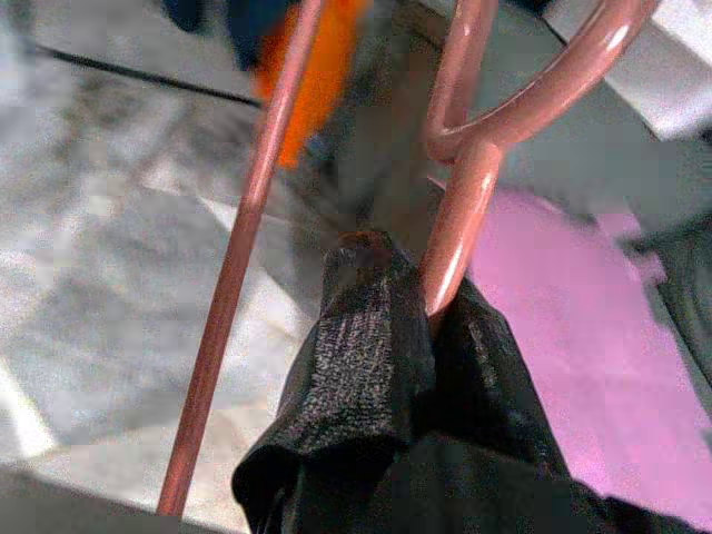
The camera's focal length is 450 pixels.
depth from camera for the spot at column 383, row 77
34.4 inches
depth from camera for the spot at column 45, row 119
38.8 inches
depth from camera for the spot at column 178, row 168
41.0 inches
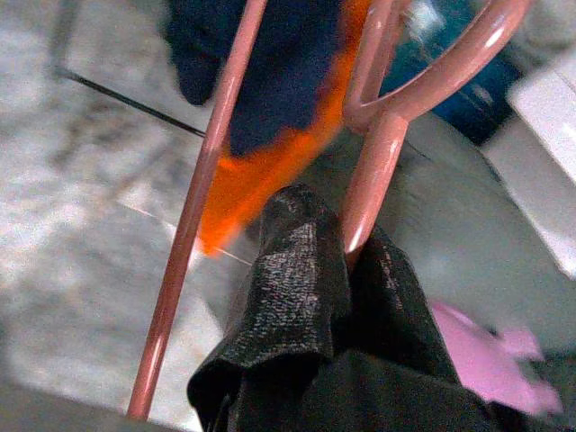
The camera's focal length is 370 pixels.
depth from camera for the spot at column 572, row 99
23.7 inches
depth from camera for the spot at column 396, row 122
2.8 inches
depth from camera for the spot at column 462, row 62
2.5 inches
